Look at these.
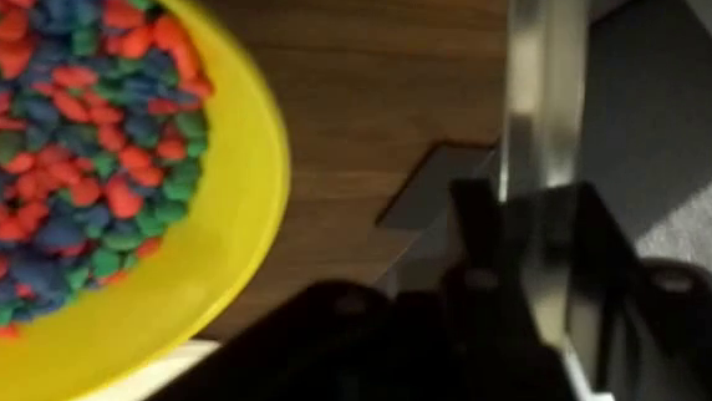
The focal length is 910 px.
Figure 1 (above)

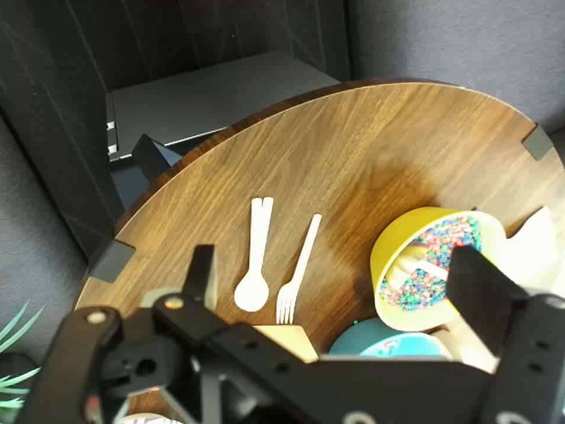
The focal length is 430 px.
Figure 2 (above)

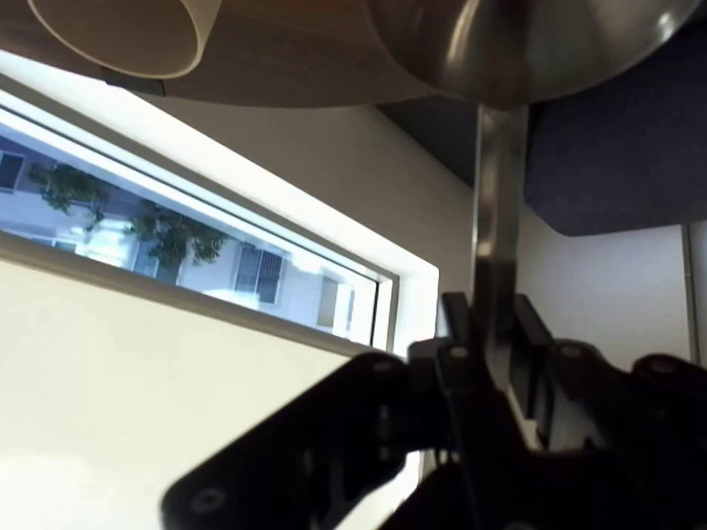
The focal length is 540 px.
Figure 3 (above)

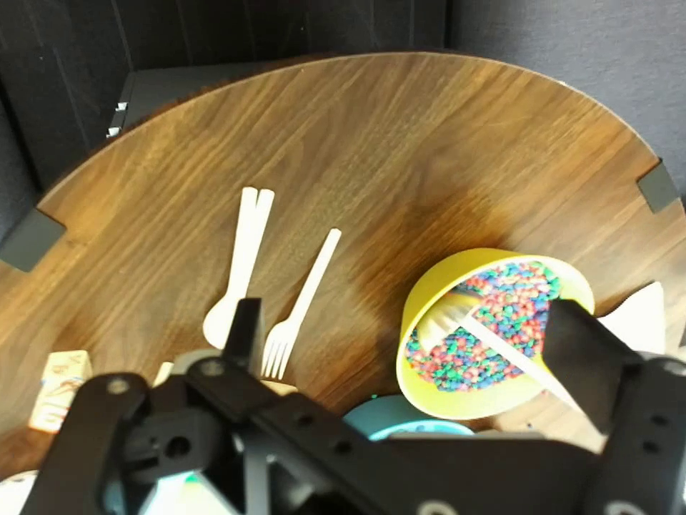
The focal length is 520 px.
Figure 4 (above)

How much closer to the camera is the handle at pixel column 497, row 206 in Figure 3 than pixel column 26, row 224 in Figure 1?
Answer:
8.9 centimetres
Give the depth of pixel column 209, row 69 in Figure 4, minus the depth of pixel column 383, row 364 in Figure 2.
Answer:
111.8 centimetres
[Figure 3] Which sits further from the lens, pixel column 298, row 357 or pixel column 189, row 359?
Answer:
Pixel column 298, row 357
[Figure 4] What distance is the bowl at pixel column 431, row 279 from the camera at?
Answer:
44.3 centimetres
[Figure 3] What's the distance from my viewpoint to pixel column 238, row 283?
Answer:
126.0 centimetres
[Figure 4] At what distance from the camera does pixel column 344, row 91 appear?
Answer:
37.1 centimetres
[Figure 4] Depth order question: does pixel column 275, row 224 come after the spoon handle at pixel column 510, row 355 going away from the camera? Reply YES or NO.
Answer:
NO
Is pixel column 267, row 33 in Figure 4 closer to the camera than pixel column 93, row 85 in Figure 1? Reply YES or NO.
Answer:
NO
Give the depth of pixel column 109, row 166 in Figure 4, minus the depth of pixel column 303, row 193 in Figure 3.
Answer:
-78.7 centimetres
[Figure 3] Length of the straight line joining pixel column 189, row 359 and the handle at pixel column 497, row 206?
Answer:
94.7 centimetres
